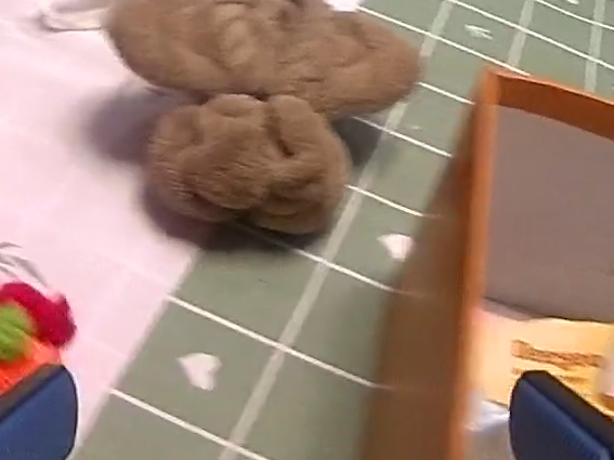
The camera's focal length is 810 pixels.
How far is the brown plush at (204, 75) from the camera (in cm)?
33.4
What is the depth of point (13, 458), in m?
0.107
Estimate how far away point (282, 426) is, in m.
0.287
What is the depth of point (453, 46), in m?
0.471
